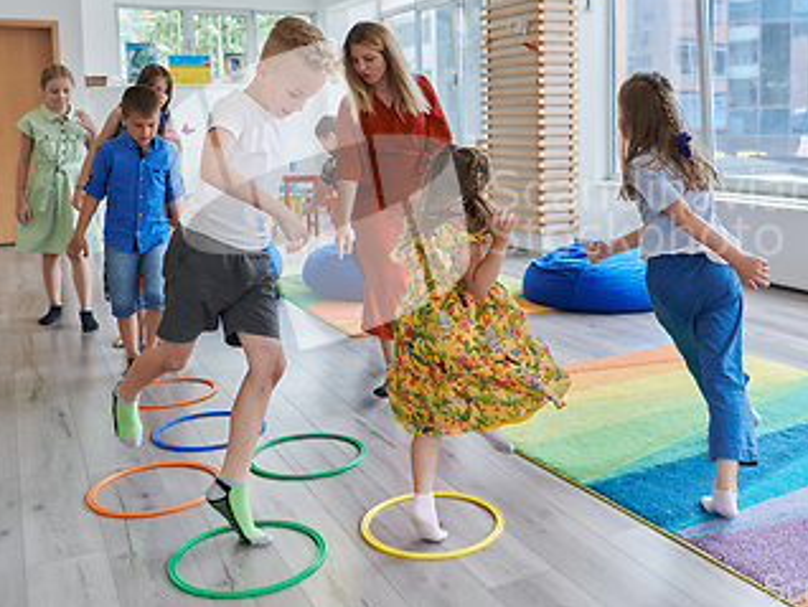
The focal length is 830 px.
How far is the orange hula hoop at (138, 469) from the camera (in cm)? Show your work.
Edge pixels: (85, 497), (217, 474)
Actual span ~ 37.5 cm
Apparent span = sqrt((217 - 85)**2 + (497 - 474)**2) = 134 px
Distance = focal length * actual span / apparent span = 830 * 37.5 / 134 = 232.3 cm
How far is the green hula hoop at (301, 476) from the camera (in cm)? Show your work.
Edge pixels: (251, 464), (366, 451)
Actual span ~ 37.0 cm
Apparent span = sqrt((366 - 251)**2 + (464 - 451)**2) = 116 px
Distance = focal length * actual span / apparent span = 830 * 37.0 / 116 = 264.7 cm
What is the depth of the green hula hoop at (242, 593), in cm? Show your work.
Edge pixels: (166, 572), (325, 547)
Actual span ~ 37.4 cm
Apparent span = sqrt((325 - 166)**2 + (572 - 547)**2) = 161 px
Distance = focal length * actual span / apparent span = 830 * 37.4 / 161 = 192.8 cm
